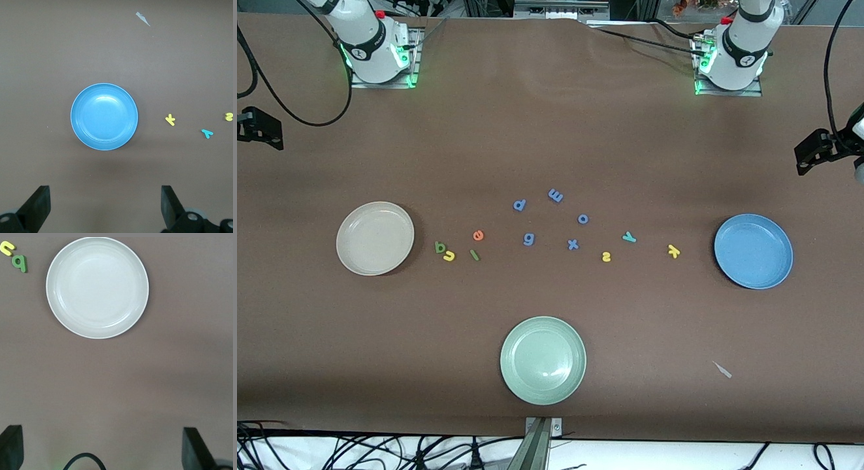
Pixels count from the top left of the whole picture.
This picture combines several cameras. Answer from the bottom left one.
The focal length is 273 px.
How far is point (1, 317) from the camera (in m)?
0.568
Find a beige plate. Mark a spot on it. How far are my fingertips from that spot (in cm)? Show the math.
Where the fingertips would meet: pixel (105, 433), depth ≈ 16.4 cm
Beige plate: pixel (97, 286), depth ≈ 54.6 cm
Ahead = object depth - fingertip depth = 54.6 - 16.4 = 38.2 cm
Right of the fingertips ≈ -4.0 cm
Down from the fingertips ≈ -15.6 cm
Straight-line distance = sqrt(ahead^2 + right^2 + down^2) = sqrt(38.2^2 + (-4.0)^2 + (-15.6)^2) = 41.5 cm
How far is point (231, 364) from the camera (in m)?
0.604
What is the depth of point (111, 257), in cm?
52.9
